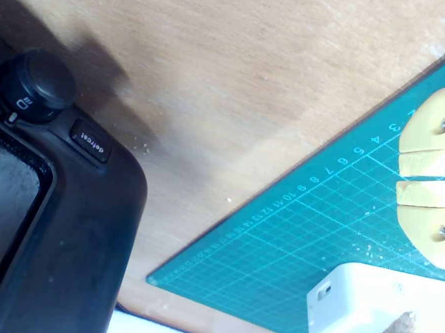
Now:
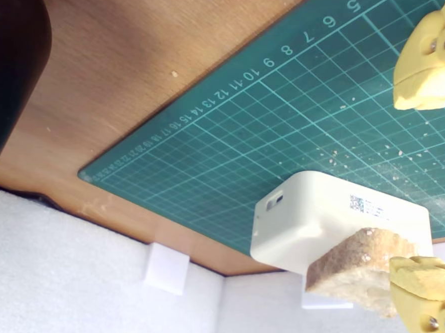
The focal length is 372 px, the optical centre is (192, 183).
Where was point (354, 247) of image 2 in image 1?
[401, 329]
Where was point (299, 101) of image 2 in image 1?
[331, 212]
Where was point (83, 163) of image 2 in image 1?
[150, 270]
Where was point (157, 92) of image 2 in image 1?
[215, 212]
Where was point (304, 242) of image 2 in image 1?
[359, 328]
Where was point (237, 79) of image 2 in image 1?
[278, 200]
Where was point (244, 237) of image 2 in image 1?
[299, 325]
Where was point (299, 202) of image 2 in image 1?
[346, 291]
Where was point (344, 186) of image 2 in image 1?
[384, 274]
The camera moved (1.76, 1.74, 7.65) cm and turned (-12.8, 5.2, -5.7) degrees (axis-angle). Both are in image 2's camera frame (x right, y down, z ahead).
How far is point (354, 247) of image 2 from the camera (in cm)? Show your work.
In image 1: (401, 329)
Lens distortion: small
Without the rotation = (401, 329) rotated by (12.8, -5.2, 5.7) degrees = (338, 252)
Disparity in x = 338 − 354 = -16 px
Pixels from centre = 338 − 192 = 146 px
Depth = (focal length × move right − pixels from centre × move ahead) / disparity = (372 × 1.76 − 146 × 7.65) / (-16) = (654.72 − 1116.9) / (-16) = -462.18 / (-16) = 28.9 cm
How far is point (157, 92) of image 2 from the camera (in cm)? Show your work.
In image 1: (215, 212)
Lens distortion: small
Without the rotation = (215, 212) rotated by (12.8, -5.2, 5.7) degrees = (182, 129)
Disparity in y = 129 − 92 = 37 px
Pixels from centre = 129 − 183 = -54 px
Depth = (focal length × move down − pixels from centre × move ahead) / disparity = (372 × 1.74 − (-54) × 7.65) / 37 = (647.28 − (-413.1)) / 37 = 1060.38 / 37 = 28.7 cm
